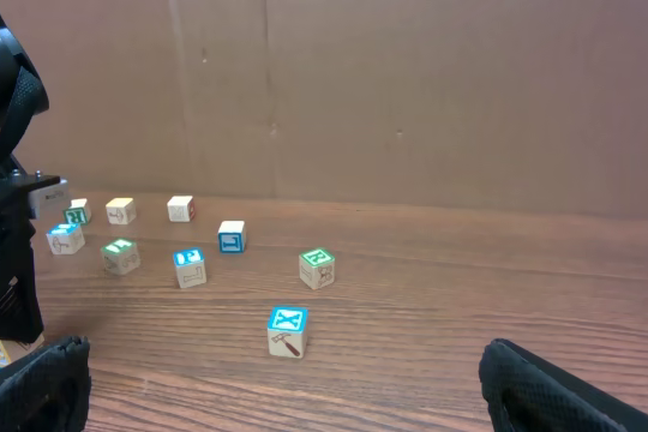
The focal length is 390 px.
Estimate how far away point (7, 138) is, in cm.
23.3
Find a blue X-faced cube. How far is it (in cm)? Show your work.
Position in the image: (288, 330)
Endpoints: (285, 356), (288, 307)
Apparent size = sqrt((288 - 285)^2 + (356 - 307)^2) = 49 px
True size ≈ 4.1 cm
Distance = focal length * true size / apparent size = 390 * 4.1 / 49 = 32.6 cm
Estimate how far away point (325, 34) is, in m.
0.531
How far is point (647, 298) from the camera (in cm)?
39.4
